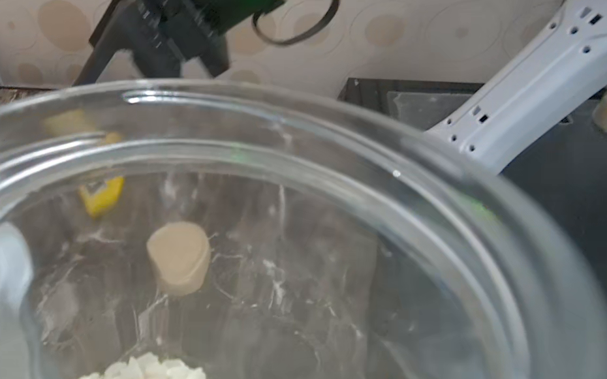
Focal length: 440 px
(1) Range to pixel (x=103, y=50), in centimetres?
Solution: Roughly 21.7 cm.
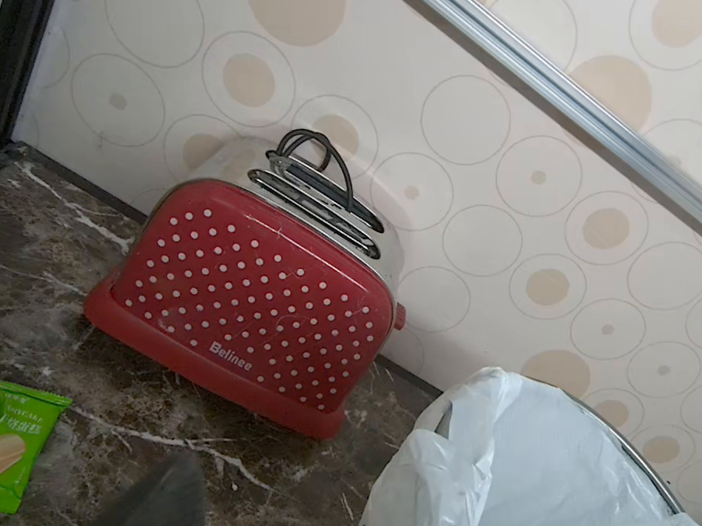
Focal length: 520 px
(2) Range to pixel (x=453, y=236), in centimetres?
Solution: Roughly 66.8 cm.
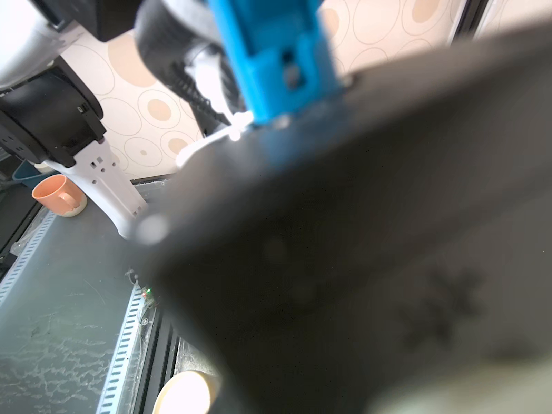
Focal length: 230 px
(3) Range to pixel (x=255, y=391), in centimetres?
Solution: Roughly 3.7 cm.
